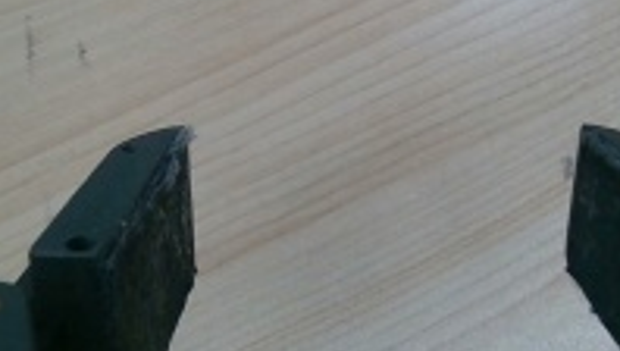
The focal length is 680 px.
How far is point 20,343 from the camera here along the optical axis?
62 mm

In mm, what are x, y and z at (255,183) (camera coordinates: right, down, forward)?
(-17, 2, 210)

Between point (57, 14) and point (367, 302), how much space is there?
0.187m

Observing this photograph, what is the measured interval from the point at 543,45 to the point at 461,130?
0.137 ft

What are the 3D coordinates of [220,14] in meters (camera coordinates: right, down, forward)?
(-0.034, -0.062, 0.259)

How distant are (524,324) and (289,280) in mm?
62

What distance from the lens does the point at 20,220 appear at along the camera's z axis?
0.221 m

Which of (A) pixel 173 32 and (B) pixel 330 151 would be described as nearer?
(B) pixel 330 151

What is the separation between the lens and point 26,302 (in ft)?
0.224

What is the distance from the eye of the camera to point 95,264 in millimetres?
70

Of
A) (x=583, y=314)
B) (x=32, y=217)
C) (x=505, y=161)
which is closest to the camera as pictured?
(x=583, y=314)

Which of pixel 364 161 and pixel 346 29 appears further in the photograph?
pixel 346 29

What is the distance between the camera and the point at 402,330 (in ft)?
0.569

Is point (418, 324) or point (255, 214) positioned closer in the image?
point (418, 324)

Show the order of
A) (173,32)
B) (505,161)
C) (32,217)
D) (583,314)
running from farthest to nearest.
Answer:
(173,32) → (32,217) → (505,161) → (583,314)

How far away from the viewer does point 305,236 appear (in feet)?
0.641

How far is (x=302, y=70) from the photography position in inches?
9.14

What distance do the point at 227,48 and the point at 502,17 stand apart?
0.098 meters

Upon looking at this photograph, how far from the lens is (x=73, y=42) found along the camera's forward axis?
0.880 ft

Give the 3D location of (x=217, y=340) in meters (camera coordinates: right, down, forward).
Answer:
(-0.024, 0.043, 0.183)

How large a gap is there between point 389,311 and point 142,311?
0.347ft

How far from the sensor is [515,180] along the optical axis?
0.625ft
